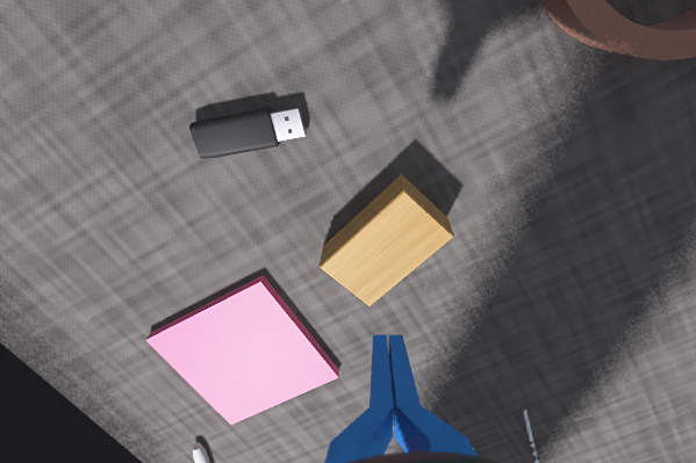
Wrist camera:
To aim at the roll of tape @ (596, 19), where should the TCP go, across and up or down, in meters?
Answer:
right: 0.072 metres, up: 0.096 metres
Which way and how far, horizontally and vertically, to line the fingers up with the plug @ (246, 131), in meters?
Answer:
left: 0.053 metres, up: 0.053 metres
Where does the drill bit sit laterally compared with the fingertips, in meters?
Answer:
right: 0.090 metres
Sideways, where's the tile @ (244, 352) compared to the fingertips, in meters?
Answer:
left: 0.068 metres
Quick one: is the spot at pixel (547, 173) leftward of the tool tip?
Answer:
nope
Along the approach vector, what's the offset from the TCP to the roll of tape, in meters?
Answer:
approx. 0.046 metres
sideways and vertical correction to aim the gripper at the spot at pixel (143, 192), in meters?
Answer:
left: 0.105 metres, up: 0.023 metres
